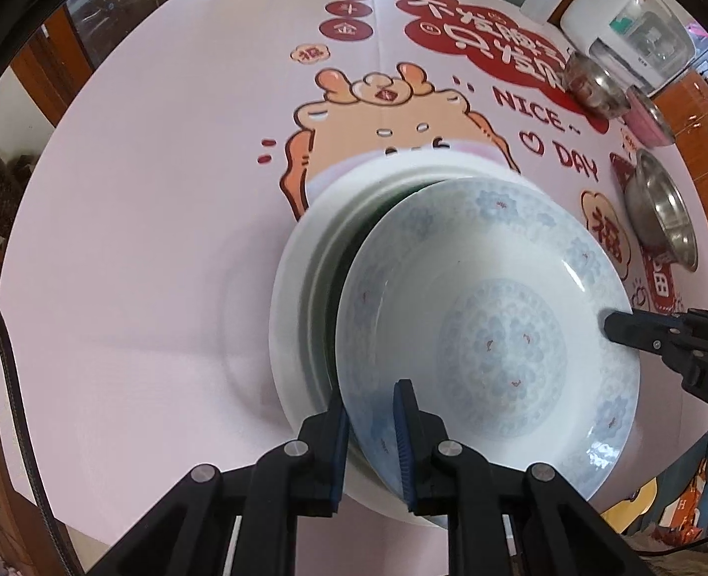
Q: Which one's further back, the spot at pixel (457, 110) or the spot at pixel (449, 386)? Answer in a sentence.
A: Checking the spot at pixel (457, 110) against the spot at pixel (449, 386), the farther from the camera turns out to be the spot at pixel (457, 110).
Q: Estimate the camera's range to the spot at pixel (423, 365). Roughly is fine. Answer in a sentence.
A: From the lens, the spot at pixel (423, 365) is about 133mm away.
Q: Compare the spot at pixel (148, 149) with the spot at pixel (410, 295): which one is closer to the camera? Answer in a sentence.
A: For the spot at pixel (148, 149) versus the spot at pixel (410, 295), closer to the camera is the spot at pixel (410, 295).
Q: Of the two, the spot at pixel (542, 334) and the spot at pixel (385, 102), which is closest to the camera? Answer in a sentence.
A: Depth-wise, of the spot at pixel (542, 334) and the spot at pixel (385, 102), the nearer is the spot at pixel (542, 334).
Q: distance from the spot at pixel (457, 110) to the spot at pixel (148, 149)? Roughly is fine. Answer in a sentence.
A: The estimated distance from the spot at pixel (148, 149) to the spot at pixel (457, 110) is 247mm.
